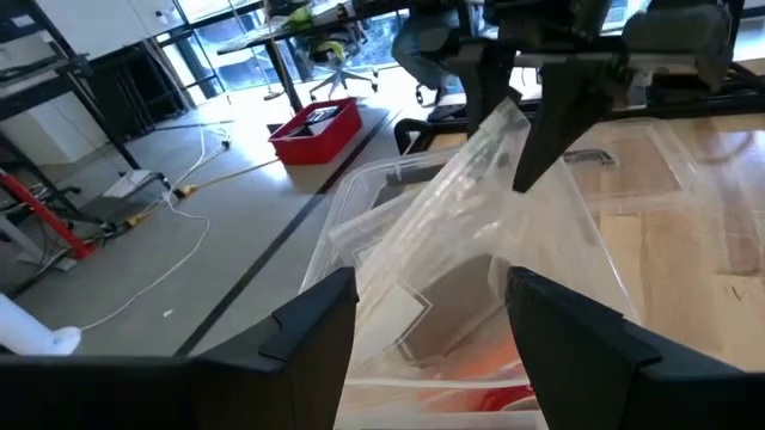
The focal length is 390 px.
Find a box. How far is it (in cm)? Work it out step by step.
Position in the image: (301, 149)
Edges: (283, 161), (355, 102)
Span in pixels = √((355 − 283)² + (161 − 102)²) = 93 px
Physical span ≈ 68.8 cm
Distance from the camera = focal length × physical span / span in pixels = 390 × 68.8 / 93 = 288.5 cm
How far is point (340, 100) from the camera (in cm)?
296.0
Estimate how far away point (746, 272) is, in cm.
33.8
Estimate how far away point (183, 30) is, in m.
4.164
